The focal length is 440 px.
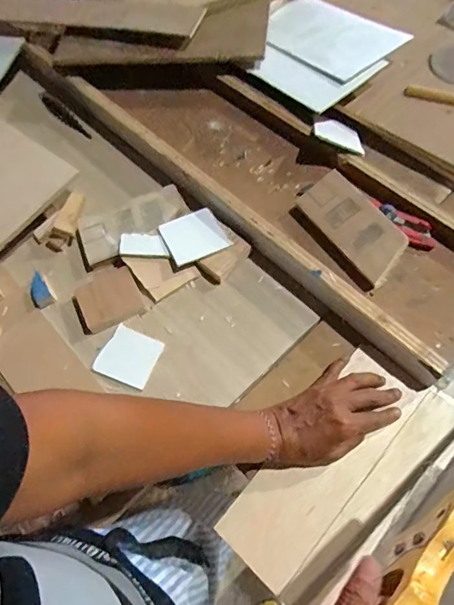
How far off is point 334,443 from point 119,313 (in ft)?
0.898

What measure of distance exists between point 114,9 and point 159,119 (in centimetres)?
20.0

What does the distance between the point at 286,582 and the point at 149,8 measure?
2.456 ft

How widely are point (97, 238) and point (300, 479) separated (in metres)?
0.364

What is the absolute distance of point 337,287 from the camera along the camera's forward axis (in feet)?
1.528

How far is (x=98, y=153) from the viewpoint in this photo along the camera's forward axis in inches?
24.77

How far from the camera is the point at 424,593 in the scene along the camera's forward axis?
25.4 centimetres

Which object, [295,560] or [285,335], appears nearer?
[295,560]

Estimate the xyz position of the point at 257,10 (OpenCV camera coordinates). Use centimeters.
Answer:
(4.2, -40.7, 61.5)

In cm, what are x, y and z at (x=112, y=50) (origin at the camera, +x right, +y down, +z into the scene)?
(-16.0, -35.4, 61.9)

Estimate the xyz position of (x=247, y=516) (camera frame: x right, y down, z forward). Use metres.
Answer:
(0.019, 0.202, 0.417)

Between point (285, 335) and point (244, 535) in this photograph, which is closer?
point (244, 535)

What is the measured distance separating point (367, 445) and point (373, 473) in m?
0.026

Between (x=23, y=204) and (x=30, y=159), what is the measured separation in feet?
0.186

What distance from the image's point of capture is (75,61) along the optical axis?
0.629 m

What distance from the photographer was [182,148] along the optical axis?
1.934 ft

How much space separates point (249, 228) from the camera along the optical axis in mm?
521

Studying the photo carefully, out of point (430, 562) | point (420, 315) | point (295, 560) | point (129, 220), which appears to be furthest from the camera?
point (129, 220)

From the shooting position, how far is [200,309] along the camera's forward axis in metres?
0.513

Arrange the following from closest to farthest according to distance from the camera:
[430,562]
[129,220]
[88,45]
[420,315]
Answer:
[430,562] → [420,315] → [129,220] → [88,45]

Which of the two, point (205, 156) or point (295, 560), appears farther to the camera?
point (205, 156)

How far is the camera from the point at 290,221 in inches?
21.28

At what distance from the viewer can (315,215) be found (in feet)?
1.686
